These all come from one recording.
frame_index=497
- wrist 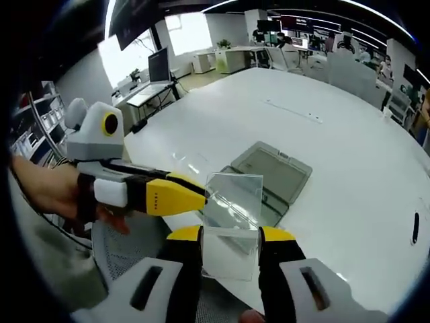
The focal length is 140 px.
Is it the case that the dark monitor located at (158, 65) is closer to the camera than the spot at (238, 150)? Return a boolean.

false

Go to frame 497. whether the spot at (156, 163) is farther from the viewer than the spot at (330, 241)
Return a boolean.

true

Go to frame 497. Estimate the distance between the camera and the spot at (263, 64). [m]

3.385

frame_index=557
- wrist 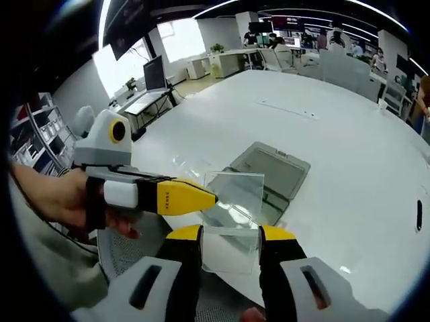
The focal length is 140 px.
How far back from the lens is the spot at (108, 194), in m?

0.082

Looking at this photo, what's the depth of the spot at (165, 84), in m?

0.706

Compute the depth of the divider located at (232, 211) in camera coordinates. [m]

0.120

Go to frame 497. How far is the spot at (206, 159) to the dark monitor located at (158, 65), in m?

0.791

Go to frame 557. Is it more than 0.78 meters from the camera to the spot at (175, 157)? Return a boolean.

false

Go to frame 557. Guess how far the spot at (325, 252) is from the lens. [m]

0.186

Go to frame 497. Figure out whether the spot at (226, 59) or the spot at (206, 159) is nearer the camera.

spot at (206, 159)

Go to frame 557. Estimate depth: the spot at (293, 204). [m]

0.278

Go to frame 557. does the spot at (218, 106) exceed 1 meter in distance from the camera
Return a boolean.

false

